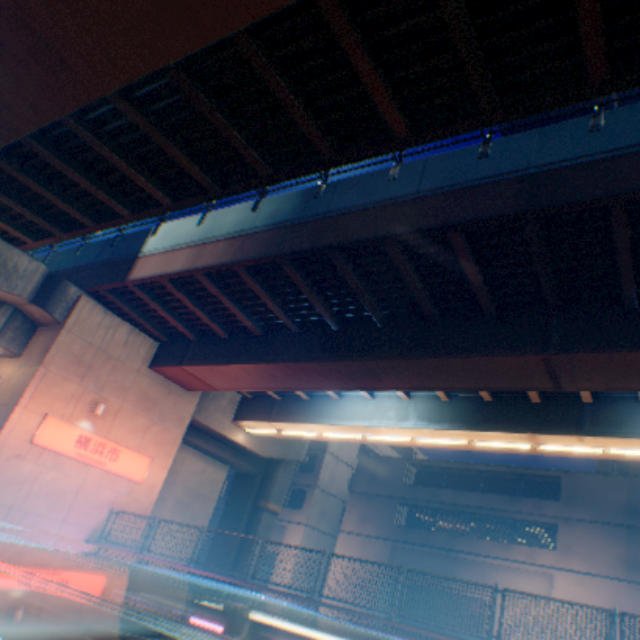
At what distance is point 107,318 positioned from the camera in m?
20.6

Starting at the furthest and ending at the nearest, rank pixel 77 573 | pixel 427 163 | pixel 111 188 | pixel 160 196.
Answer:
pixel 111 188, pixel 160 196, pixel 427 163, pixel 77 573

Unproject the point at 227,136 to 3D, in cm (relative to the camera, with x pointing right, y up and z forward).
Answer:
(-181, 375, 1132)

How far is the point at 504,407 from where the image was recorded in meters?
17.5

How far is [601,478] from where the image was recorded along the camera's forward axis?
91.8 ft

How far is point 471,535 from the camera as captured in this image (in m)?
30.7

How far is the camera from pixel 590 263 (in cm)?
1123

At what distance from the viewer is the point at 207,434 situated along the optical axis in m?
25.8

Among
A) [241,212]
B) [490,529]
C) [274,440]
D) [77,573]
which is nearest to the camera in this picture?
[77,573]

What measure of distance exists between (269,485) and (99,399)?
11468 mm

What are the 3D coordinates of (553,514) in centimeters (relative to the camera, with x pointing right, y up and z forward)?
(1456, -1214, 2843)

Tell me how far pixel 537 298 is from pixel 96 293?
1664 cm

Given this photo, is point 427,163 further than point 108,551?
No

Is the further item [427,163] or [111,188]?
[111,188]

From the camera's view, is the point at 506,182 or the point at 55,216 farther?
the point at 55,216

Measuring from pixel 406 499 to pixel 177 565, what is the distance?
73.2 ft

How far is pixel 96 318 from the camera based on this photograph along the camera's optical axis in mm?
20314

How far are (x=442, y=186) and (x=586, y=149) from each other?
3297 millimetres

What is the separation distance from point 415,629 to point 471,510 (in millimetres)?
23013

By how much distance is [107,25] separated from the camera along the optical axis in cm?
829

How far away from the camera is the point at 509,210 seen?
10622 mm

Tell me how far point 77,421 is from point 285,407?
8.44 metres

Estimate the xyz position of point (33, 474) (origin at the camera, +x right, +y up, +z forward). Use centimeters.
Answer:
(-947, -536, 1801)
